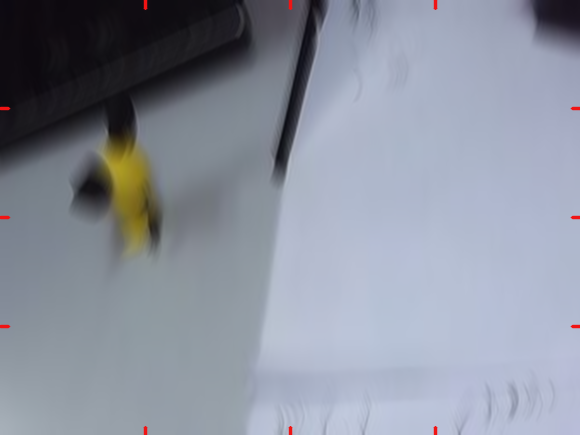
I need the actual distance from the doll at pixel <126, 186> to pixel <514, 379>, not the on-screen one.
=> roughly 19.9 centimetres
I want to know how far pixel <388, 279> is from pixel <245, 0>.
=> roughly 33.1 centimetres
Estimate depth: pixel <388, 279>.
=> roughly 32.0 centimetres
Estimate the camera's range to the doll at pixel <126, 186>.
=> roughly 37.1 centimetres
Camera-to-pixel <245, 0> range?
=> roughly 58.2 centimetres
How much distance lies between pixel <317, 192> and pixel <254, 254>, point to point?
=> roughly 4.5 centimetres
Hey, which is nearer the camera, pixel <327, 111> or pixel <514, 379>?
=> pixel <514, 379>
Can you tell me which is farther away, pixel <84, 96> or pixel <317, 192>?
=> pixel <84, 96>
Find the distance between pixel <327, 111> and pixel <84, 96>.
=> roughly 16.8 centimetres
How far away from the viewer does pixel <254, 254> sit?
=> roughly 36.1 centimetres
